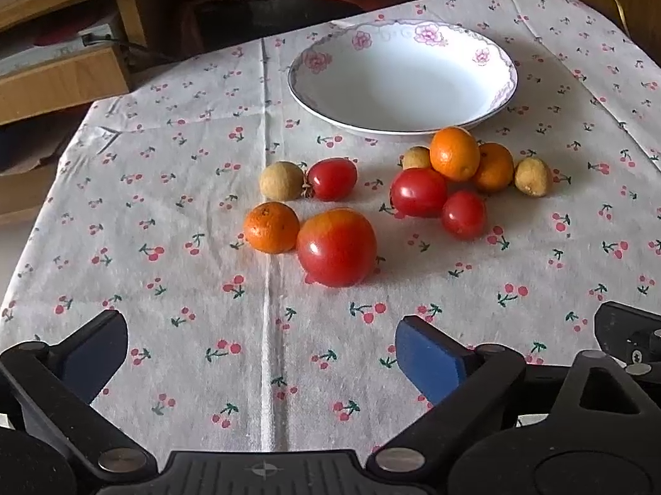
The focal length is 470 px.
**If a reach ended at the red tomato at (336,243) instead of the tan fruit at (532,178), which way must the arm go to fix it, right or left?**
right

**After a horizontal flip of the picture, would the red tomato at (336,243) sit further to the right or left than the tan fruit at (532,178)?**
right

